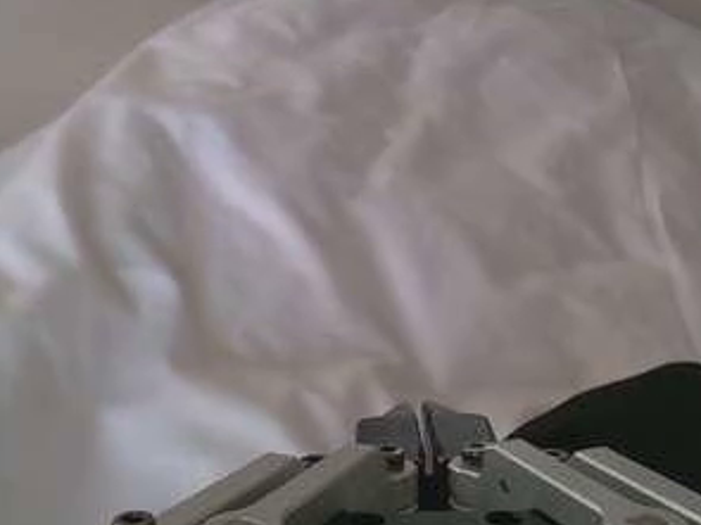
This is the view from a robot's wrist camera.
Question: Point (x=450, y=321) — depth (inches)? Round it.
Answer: 19 inches

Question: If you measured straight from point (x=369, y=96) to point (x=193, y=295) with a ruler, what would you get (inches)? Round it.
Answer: 13 inches

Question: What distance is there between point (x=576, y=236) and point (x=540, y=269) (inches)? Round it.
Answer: 3 inches

